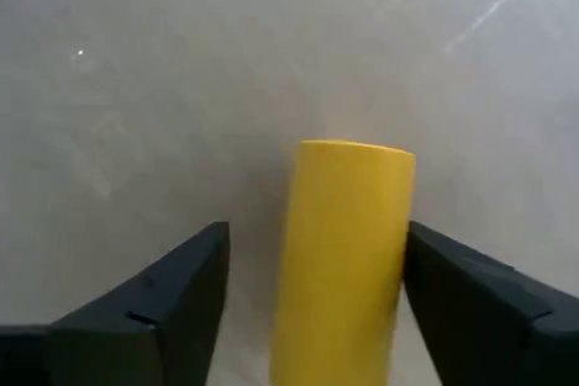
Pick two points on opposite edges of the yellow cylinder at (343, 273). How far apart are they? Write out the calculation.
Real size ≈ 2.8 cm
Edges: (282, 265), (399, 281)
Size in pixels = √((399 − 282)² + (281 − 265)²) = 118 px
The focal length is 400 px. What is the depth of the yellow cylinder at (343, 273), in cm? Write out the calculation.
Depth = focal length × real size / size in pixels = 400 × 2.8 / 118 = 9.5 cm
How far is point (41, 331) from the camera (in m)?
0.04
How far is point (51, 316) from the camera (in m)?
0.11
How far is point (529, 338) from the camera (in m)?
0.06
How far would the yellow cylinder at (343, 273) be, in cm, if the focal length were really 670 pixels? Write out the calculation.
Depth = focal length × real size / size in pixels = 670 × 2.8 / 118 = 15.9 cm
